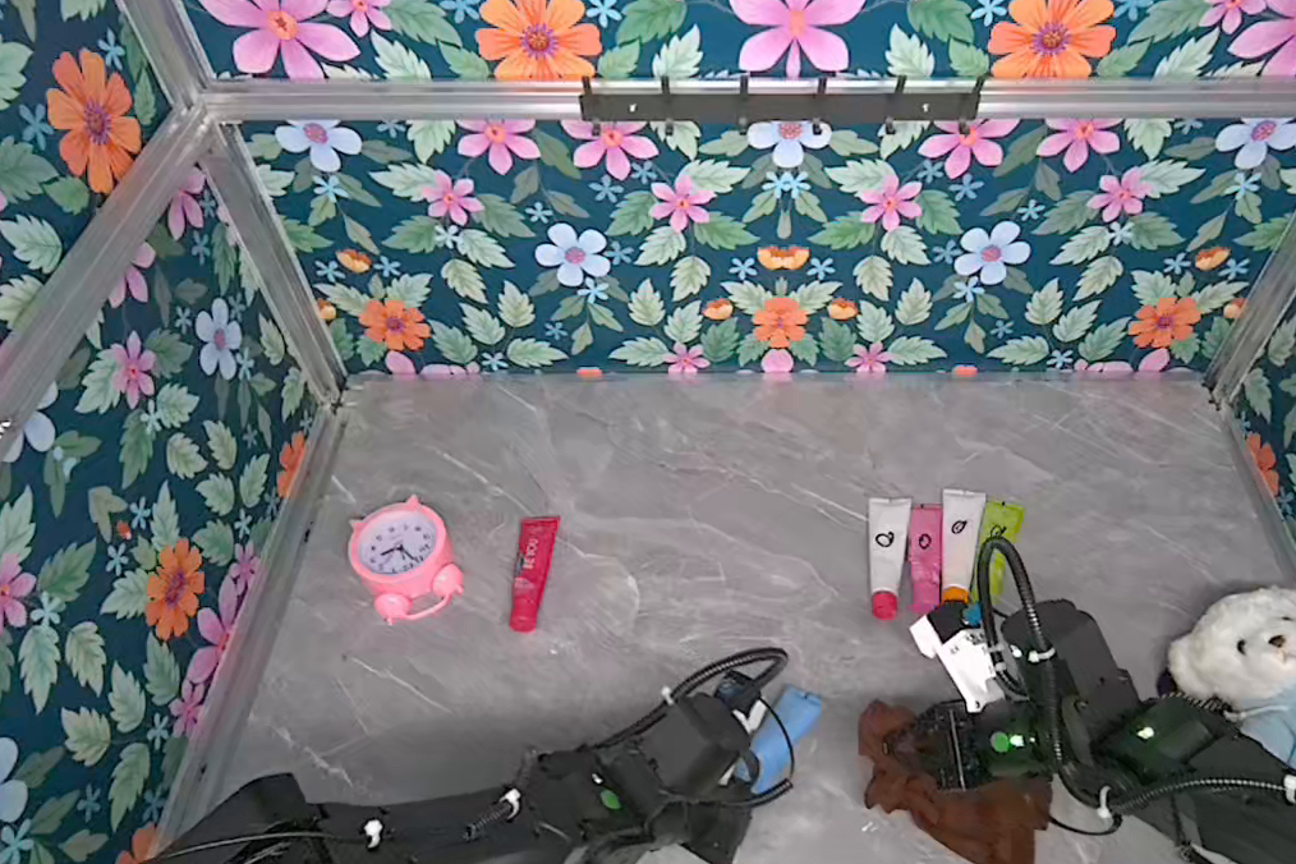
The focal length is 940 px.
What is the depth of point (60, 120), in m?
0.794
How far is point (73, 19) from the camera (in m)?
0.798
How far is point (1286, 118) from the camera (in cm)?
98.9
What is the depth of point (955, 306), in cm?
117.4
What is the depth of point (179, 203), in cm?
94.6
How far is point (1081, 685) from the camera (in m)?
0.649
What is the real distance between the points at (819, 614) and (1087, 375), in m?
0.540
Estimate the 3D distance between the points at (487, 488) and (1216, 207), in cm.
90.4
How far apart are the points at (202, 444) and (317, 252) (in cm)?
26.8
